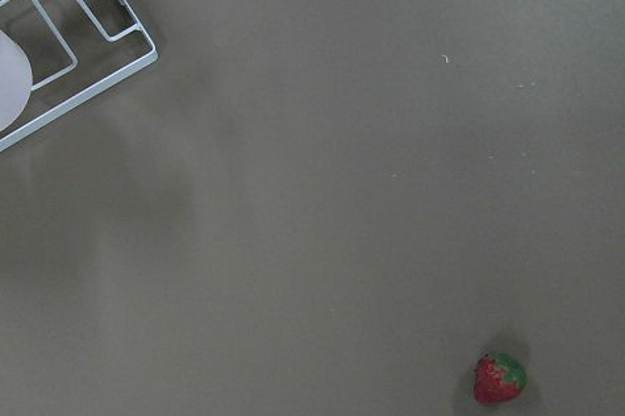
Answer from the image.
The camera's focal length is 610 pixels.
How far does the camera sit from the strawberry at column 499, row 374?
397 millimeters.
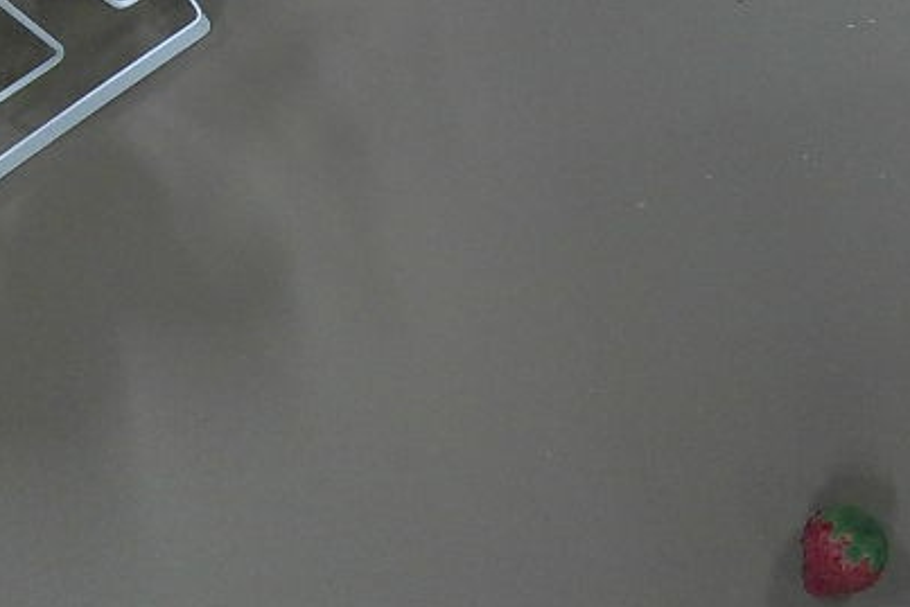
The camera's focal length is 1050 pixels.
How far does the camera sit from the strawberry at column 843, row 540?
389 millimeters.
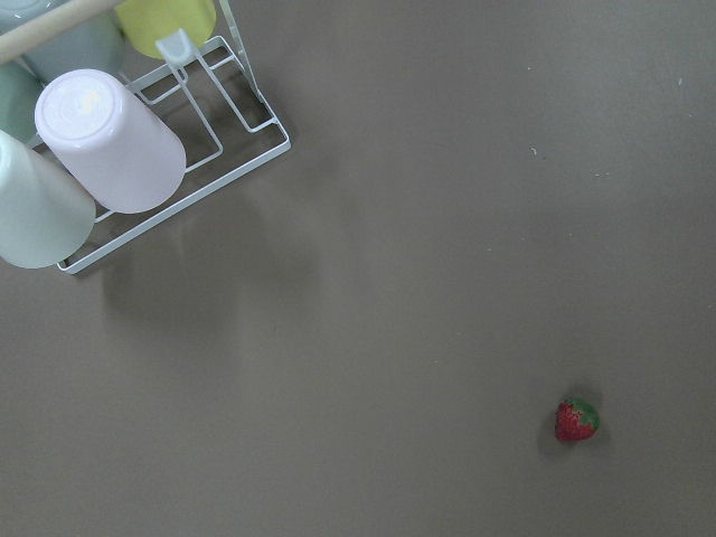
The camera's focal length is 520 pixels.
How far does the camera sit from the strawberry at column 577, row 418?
399 millimeters.
